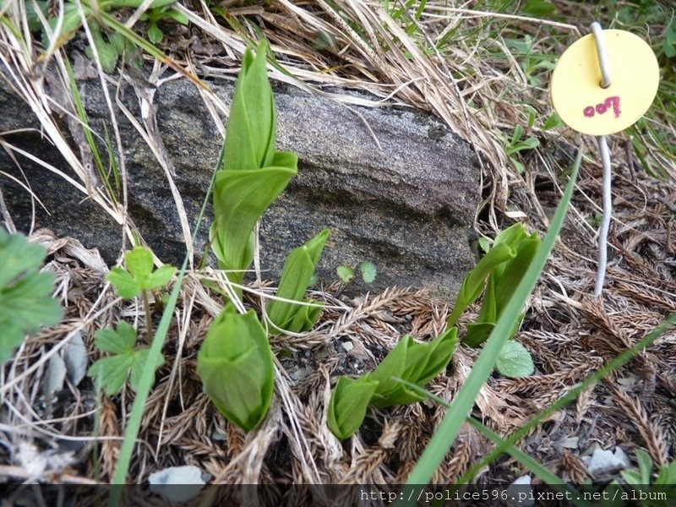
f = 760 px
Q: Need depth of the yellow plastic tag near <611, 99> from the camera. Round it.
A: 25 cm
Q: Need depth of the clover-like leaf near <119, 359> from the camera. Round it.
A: 21 cm
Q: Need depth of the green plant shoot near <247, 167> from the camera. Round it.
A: 21 cm
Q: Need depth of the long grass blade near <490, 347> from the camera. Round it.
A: 19 cm
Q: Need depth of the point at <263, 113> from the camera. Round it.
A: 21 cm
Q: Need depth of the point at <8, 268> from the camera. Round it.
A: 18 cm
